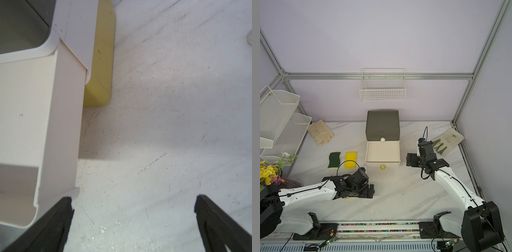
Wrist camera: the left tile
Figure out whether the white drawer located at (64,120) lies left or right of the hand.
Left, judging by the image.
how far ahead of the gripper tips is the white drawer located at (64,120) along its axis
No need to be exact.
3 inches.
